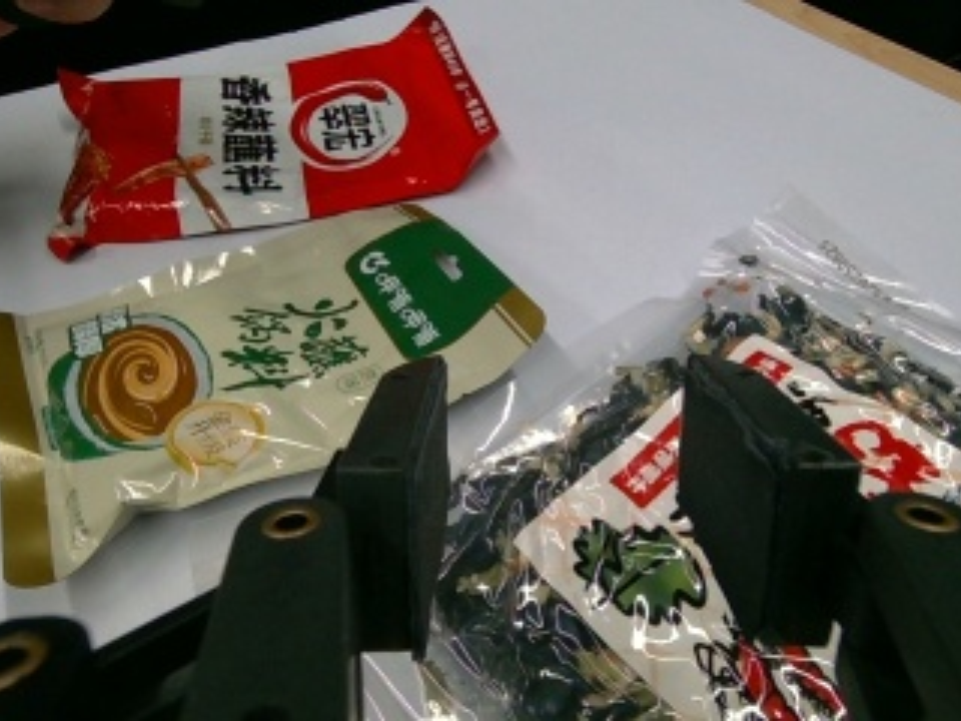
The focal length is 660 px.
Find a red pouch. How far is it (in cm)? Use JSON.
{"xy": [334, 133], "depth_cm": 35.1}
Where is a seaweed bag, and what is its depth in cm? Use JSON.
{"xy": [181, 389], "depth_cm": 23.5}
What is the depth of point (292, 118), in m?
0.36
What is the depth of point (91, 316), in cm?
26.4
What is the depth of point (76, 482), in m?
0.21
